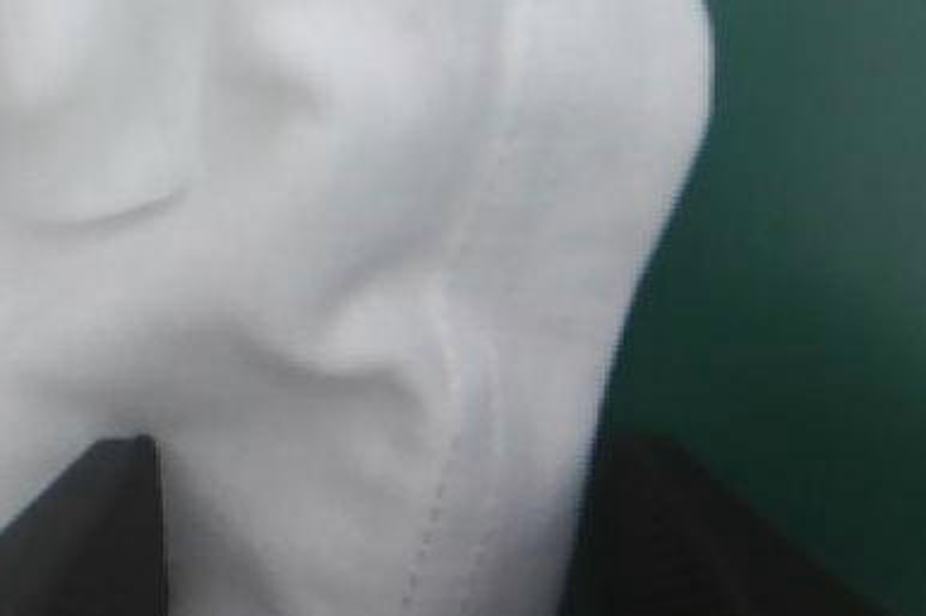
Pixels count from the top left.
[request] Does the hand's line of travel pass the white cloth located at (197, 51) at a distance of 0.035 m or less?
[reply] no
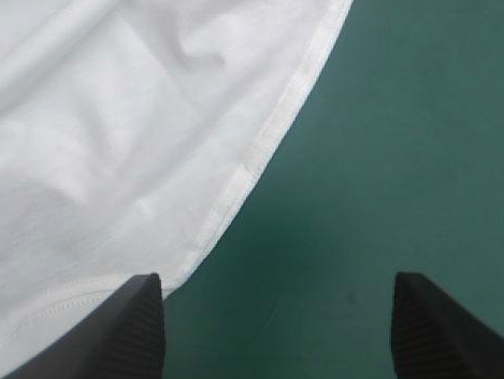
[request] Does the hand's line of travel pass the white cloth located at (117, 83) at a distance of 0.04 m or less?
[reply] no
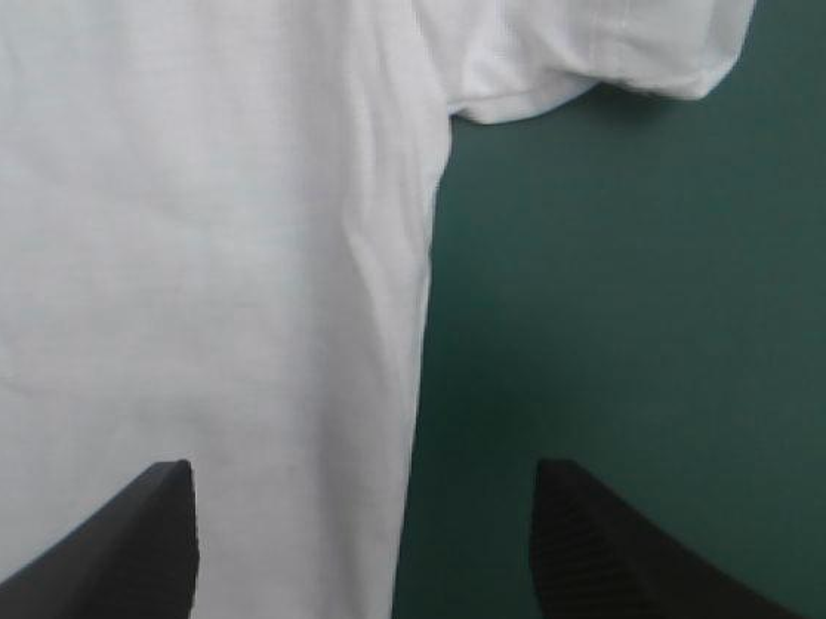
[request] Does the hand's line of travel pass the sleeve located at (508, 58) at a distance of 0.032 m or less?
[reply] no
